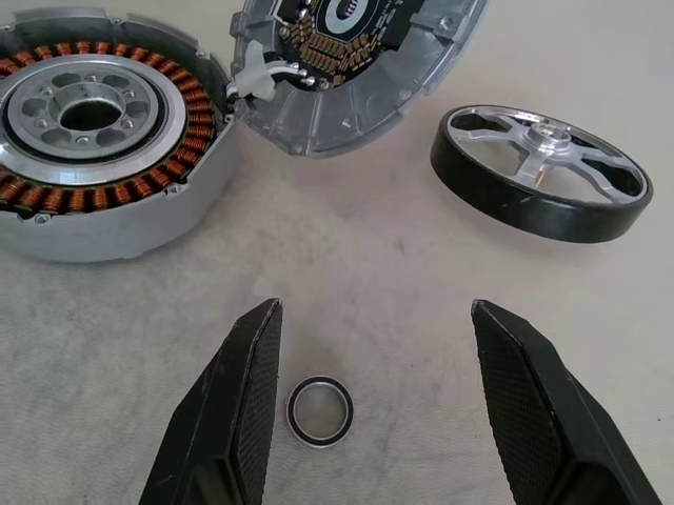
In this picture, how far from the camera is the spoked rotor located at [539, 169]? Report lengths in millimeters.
171 millimeters
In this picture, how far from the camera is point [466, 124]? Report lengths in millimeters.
181 millimeters
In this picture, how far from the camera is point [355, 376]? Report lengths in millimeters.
132 millimeters
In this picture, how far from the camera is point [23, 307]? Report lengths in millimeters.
125 millimeters
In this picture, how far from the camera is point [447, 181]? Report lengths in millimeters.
154 millimeters
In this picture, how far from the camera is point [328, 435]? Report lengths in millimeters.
120 millimeters
